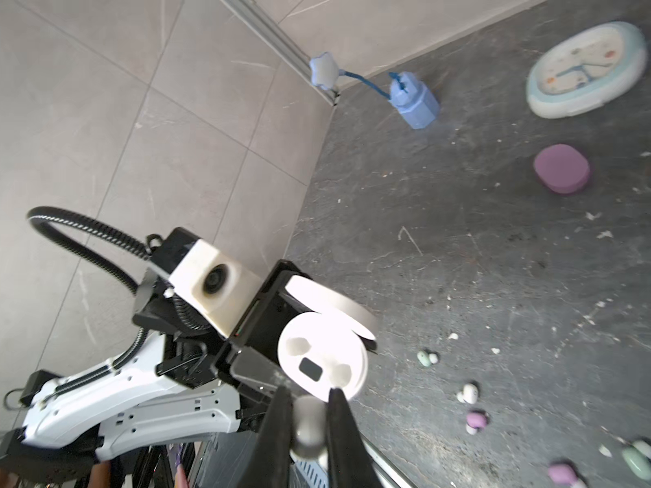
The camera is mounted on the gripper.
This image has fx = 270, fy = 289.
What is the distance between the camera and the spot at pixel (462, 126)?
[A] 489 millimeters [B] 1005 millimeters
A
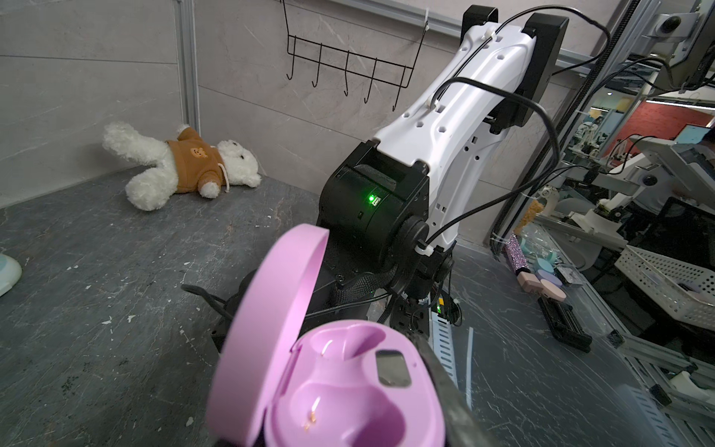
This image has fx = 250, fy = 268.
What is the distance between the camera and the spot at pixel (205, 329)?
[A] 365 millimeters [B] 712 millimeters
A
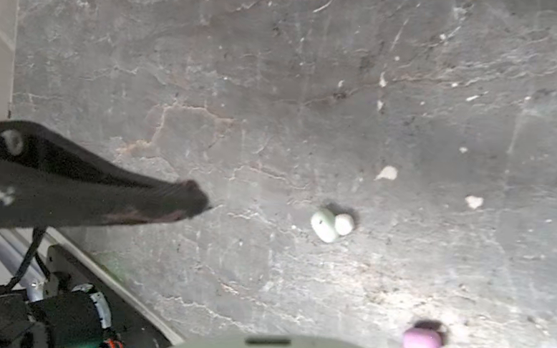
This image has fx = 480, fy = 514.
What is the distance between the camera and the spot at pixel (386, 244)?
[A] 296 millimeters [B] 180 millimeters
A
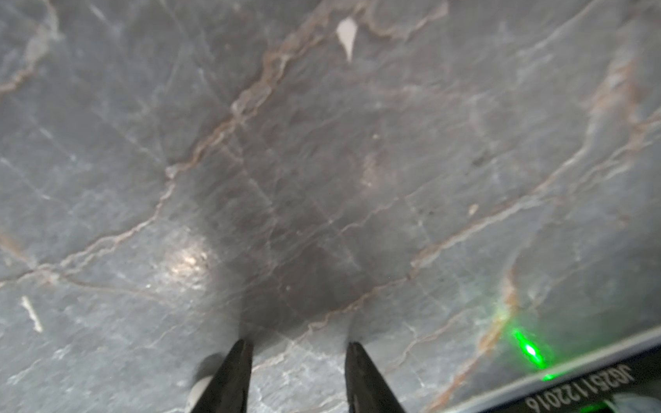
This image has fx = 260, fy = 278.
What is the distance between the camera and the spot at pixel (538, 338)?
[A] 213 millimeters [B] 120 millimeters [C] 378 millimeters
B
